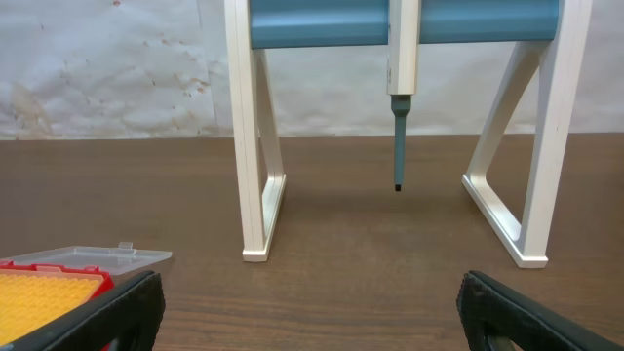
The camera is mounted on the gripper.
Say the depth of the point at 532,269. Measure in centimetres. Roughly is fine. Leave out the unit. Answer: 32
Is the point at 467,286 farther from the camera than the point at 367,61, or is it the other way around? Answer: point at 367,61
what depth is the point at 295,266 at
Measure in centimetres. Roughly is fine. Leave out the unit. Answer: 34
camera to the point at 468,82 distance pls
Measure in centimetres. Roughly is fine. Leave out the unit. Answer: 57
